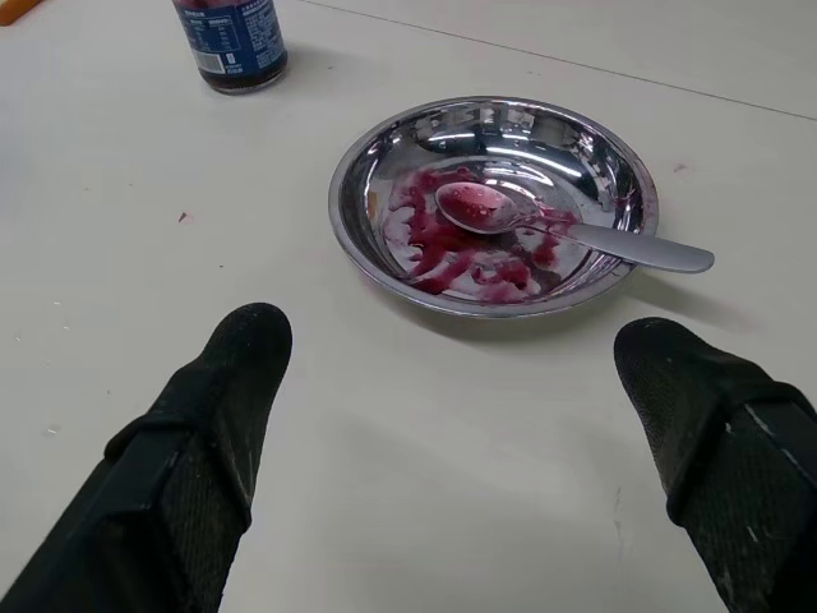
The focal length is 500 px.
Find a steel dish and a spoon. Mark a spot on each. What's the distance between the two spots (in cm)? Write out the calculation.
Steel dish: at (384, 153), depth ≈ 25.3 cm
Spoon: at (575, 233), depth ≈ 20.8 cm
Difference across the image ≈ 9.3 cm
Depth difference = 25.3 - 20.8 = 4.5 cm
Distance = √(difference across the image² + depth difference²) = √(9.3² + 4.5²) = 10.3 cm
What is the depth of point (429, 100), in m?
0.303
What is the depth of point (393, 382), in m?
0.191
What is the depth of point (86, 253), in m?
0.243
